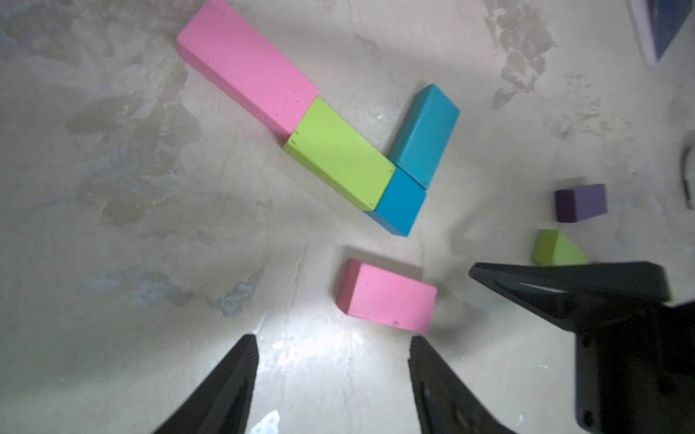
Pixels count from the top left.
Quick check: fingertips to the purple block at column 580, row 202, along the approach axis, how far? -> ~14.1 cm
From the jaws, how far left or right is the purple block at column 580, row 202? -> 22.5 cm to the right
